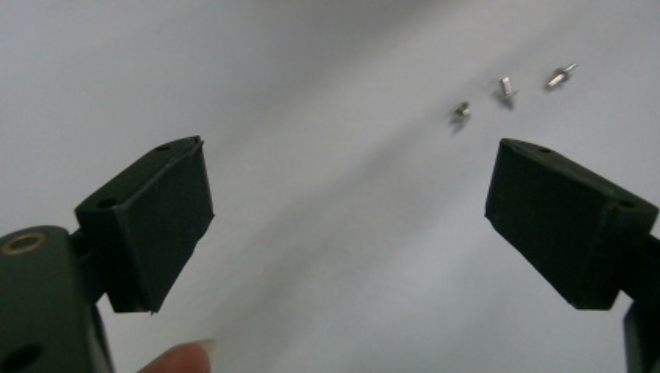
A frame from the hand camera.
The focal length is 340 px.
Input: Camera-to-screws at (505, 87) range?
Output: 19.3 centimetres.
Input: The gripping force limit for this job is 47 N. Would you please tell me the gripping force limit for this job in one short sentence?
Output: The gripping force limit is 47 N.
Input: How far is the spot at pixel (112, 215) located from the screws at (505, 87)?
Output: 20.2 centimetres.
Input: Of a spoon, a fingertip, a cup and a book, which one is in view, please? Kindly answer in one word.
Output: Fingertip
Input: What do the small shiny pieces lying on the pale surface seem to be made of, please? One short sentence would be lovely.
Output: They seem to be made of metal.
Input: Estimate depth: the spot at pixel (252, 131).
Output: 18.2 centimetres.
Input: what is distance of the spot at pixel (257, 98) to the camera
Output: 19.0 centimetres.
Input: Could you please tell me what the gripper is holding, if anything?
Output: Nothing, its jaws are empty.
